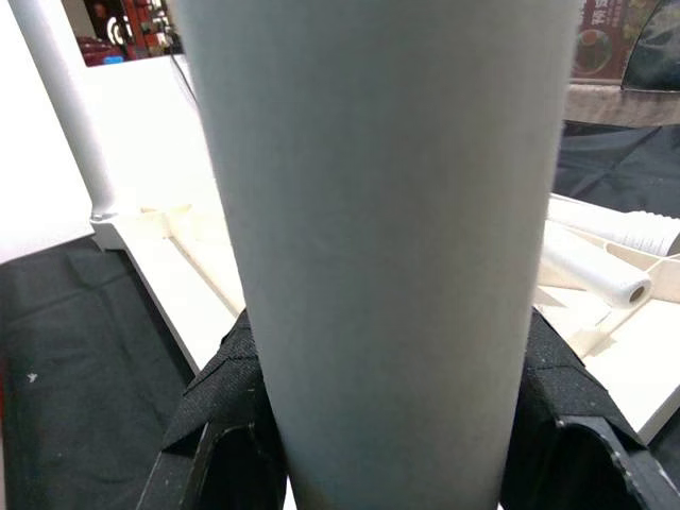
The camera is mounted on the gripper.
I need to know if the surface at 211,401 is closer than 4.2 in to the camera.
yes
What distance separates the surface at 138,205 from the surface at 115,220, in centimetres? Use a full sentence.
As the crow flies, the surface at 138,205 to the surface at 115,220 is 3.2 cm.
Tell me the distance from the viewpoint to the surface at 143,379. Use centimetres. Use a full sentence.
The range from the camera to the surface at 143,379 is 27.5 cm.
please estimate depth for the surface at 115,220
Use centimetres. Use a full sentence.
Looking through the camera, the surface at 115,220 is about 43.2 cm away.
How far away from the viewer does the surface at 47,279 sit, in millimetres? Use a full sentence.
The surface at 47,279 appears at a camera distance of 401 mm.
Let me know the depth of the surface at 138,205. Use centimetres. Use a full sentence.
From where the picture was taken, the surface at 138,205 is about 45.5 cm away.
